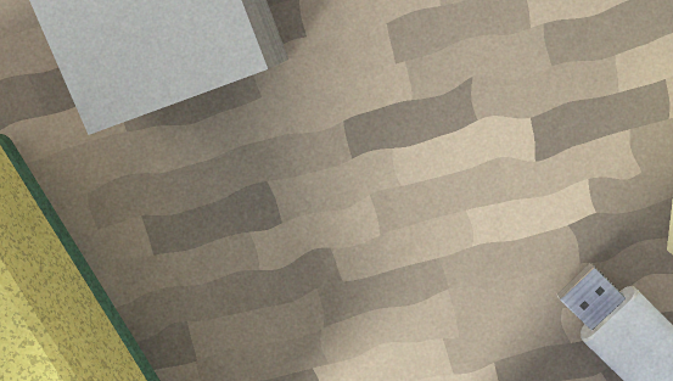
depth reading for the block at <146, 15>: 18.5 cm
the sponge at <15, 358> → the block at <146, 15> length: 7.9 cm
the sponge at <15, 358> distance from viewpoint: 20.0 cm
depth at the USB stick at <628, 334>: 22.3 cm
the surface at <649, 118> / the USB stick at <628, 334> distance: 5.4 cm
